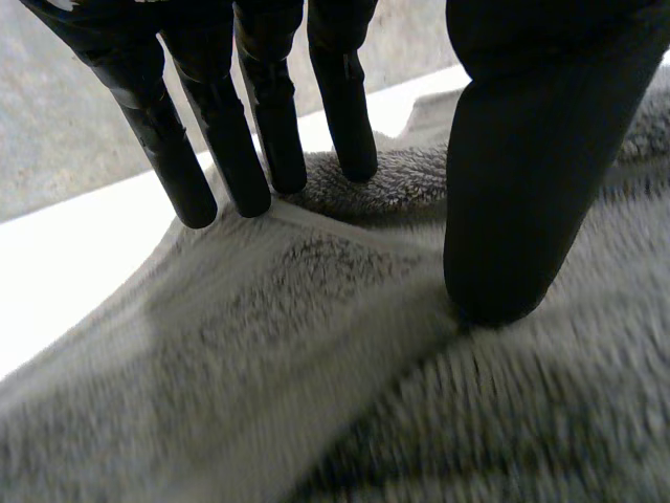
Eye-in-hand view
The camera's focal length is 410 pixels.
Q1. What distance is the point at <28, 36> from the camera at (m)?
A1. Approximately 0.477 m.

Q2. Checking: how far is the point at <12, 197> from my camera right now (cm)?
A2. About 51.5 cm from the camera.

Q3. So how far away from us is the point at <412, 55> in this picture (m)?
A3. It's about 0.719 m away.

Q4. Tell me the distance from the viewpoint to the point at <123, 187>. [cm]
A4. Somewhere near 51.5 cm.

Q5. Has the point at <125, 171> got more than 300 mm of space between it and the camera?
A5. yes

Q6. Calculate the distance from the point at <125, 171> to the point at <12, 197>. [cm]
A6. ~13.5 cm

